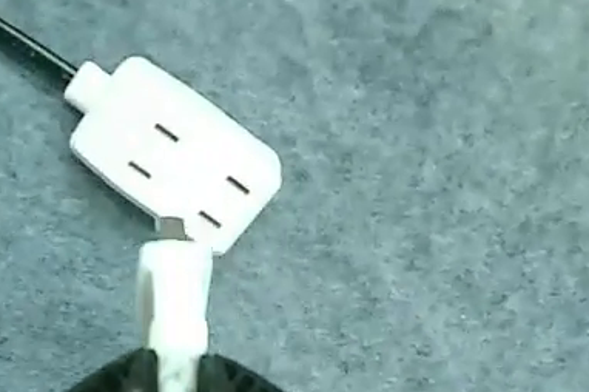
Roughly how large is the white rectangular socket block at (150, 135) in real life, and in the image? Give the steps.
True size ≈ 5.6 cm
Opposite edges: (72, 77), (256, 215)
Size in the image = √((256 - 72)² + (215 - 77)²) = 230 px
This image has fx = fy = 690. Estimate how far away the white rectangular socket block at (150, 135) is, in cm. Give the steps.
Distance = focal length · true size / size in the image = 690 · 5.6 / 230 = 16.8 cm
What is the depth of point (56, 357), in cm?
21.7
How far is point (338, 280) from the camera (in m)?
0.204
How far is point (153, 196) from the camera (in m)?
0.173
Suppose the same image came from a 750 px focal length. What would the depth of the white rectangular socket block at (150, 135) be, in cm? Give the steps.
Distance = focal length · true size / size in the image = 750 · 5.6 / 230 = 18.3 cm
